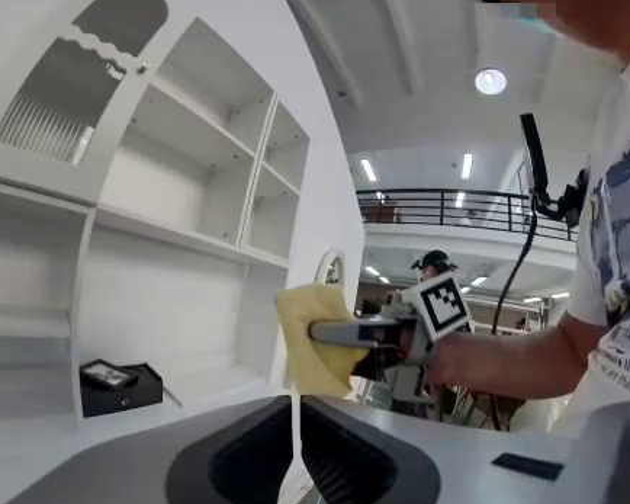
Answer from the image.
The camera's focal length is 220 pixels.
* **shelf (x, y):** (172, 230)
